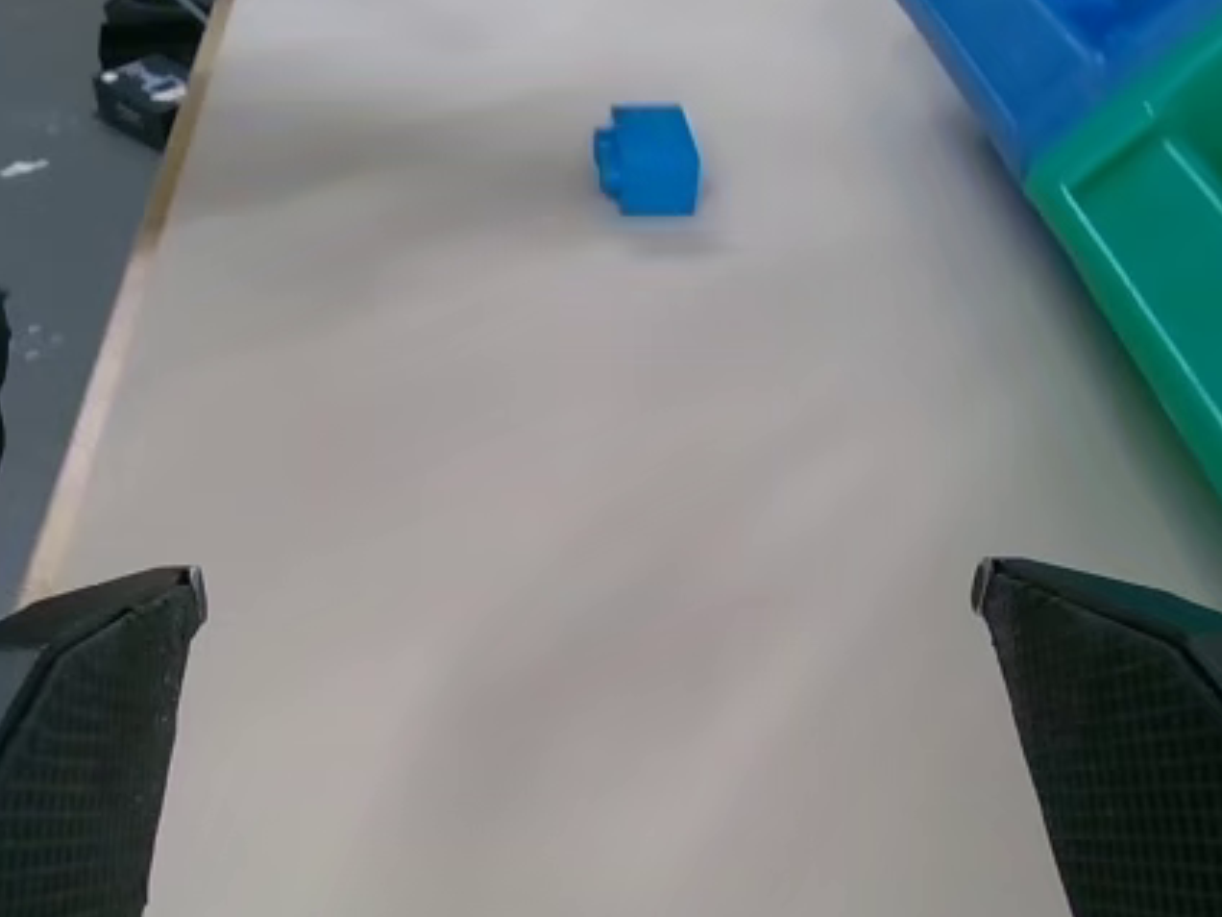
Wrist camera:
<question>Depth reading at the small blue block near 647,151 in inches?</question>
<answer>roughly 10.8 in</answer>
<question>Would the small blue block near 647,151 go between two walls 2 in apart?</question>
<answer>yes</answer>
